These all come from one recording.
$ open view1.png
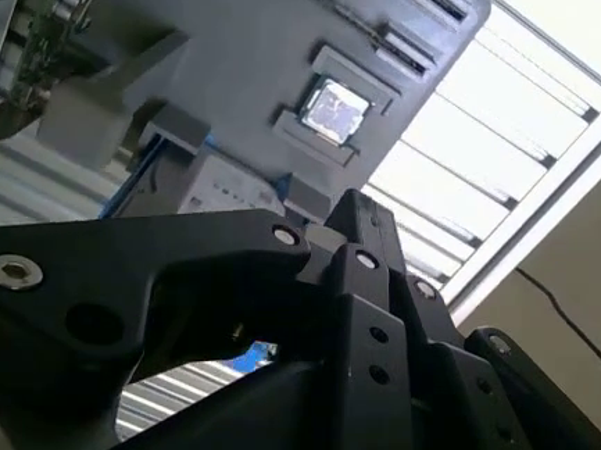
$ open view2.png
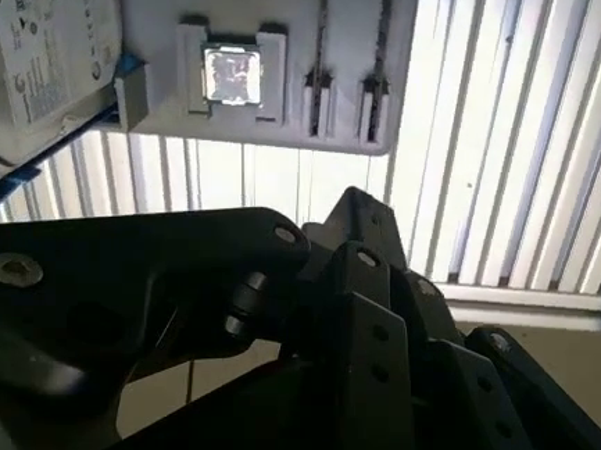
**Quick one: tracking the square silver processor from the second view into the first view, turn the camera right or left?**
right

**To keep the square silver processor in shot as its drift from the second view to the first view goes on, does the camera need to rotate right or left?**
right

